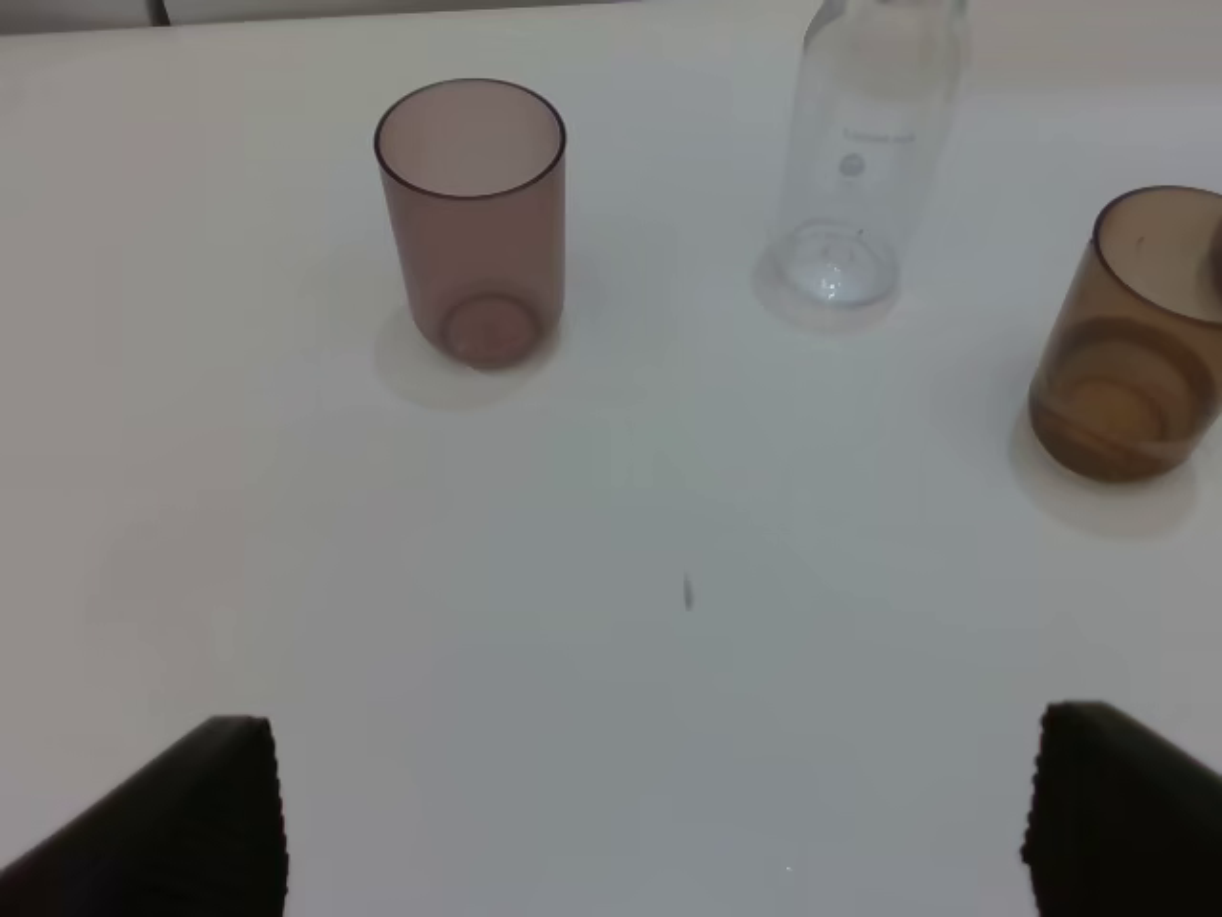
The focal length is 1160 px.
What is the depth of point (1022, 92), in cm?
59.1
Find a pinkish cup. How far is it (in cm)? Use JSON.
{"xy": [474, 222], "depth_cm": 40.2}
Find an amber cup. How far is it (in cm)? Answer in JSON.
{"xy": [1135, 335], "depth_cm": 37.9}
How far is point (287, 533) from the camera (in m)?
0.412
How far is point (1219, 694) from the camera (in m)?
0.373
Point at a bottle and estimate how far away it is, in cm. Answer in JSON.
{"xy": [860, 172], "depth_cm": 44.4}
